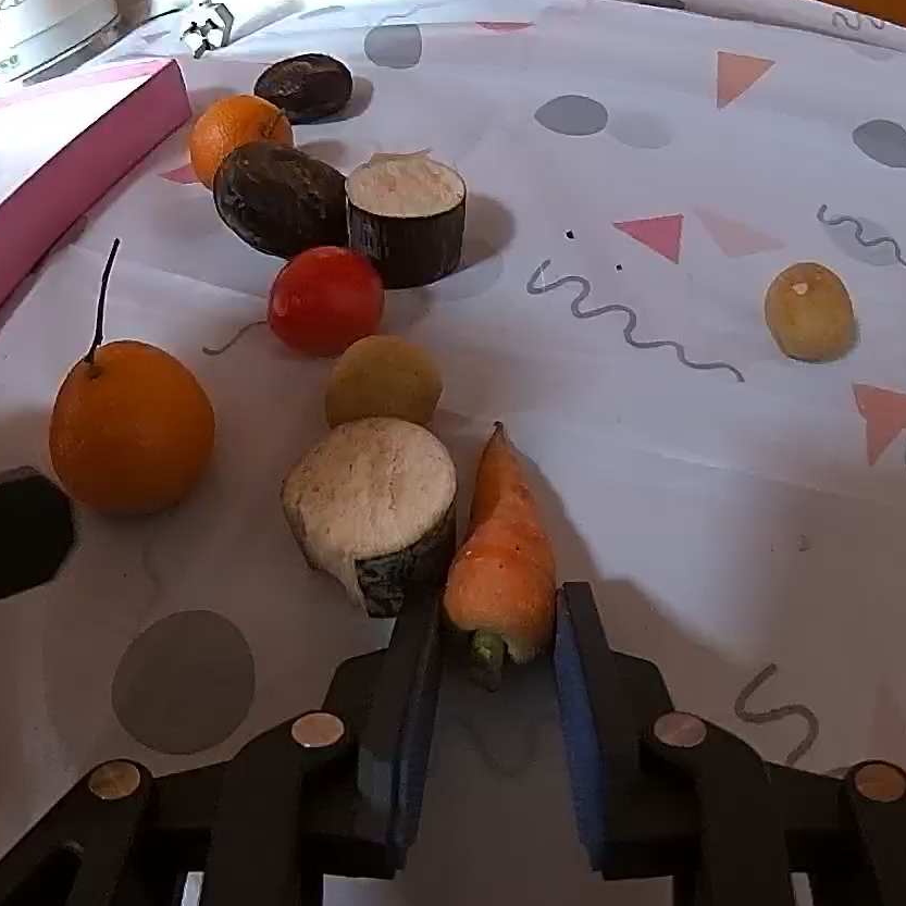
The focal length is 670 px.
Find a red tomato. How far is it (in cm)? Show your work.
Pixel: (327, 298)
Edges: (325, 246), (325, 357)
Apparent span = 357 - 246 = 111 px
Physical span ≈ 2.9 cm
Distance from the camera = focal length × physical span / apparent span = 670 × 2.9 / 111 = 17.5 cm
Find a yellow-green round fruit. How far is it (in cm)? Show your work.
Pixel: (382, 383)
Edges: (327, 381), (440, 380)
Apparent span = √((440 - 327)² + (381 - 380)²) = 113 px
Physical span ≈ 2.6 cm
Distance from the camera = focal length × physical span / apparent span = 670 × 2.6 / 113 = 15.4 cm
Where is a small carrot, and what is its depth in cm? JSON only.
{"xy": [505, 551], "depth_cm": 11.8}
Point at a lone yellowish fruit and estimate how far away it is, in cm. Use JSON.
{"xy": [808, 312], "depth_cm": 16.3}
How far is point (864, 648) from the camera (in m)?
0.12
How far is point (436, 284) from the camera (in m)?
0.19
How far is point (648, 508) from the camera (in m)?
0.14
